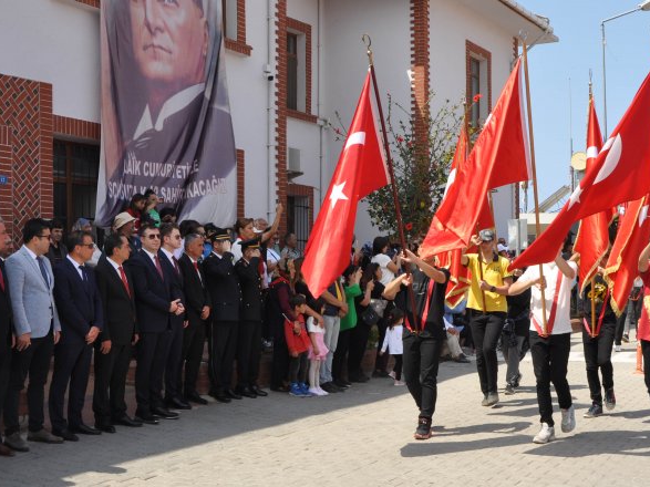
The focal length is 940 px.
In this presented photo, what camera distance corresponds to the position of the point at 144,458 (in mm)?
8189

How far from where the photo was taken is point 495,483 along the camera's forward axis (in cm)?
720

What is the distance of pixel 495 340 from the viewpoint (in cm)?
1077

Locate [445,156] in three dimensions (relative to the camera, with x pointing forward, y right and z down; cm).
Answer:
(2023, 262, -188)

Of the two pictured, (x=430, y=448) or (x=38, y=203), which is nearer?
(x=430, y=448)

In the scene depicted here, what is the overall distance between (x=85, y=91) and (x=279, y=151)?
16.5 feet

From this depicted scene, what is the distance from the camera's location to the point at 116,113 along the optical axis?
14.0m

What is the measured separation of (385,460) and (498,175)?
292 centimetres

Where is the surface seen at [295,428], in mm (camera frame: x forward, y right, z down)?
(9696, -307, 1913)

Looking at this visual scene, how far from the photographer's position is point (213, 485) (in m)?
7.25

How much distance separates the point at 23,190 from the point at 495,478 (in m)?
7.80

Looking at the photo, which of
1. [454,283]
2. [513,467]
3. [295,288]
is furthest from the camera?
[295,288]

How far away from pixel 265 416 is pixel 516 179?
386 centimetres

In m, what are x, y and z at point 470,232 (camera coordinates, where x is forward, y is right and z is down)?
(8.81, 1.37, -0.10)

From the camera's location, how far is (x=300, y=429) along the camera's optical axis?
9.63 meters

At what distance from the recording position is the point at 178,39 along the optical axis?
15043 millimetres

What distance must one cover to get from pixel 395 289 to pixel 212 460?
2.43 meters

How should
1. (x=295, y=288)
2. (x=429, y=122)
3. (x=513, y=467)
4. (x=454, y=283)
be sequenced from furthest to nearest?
(x=429, y=122)
(x=295, y=288)
(x=454, y=283)
(x=513, y=467)

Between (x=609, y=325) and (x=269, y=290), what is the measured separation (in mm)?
4417

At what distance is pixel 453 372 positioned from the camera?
46.4 ft

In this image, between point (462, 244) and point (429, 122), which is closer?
point (462, 244)

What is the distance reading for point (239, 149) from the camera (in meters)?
16.9

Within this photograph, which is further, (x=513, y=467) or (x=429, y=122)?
(x=429, y=122)
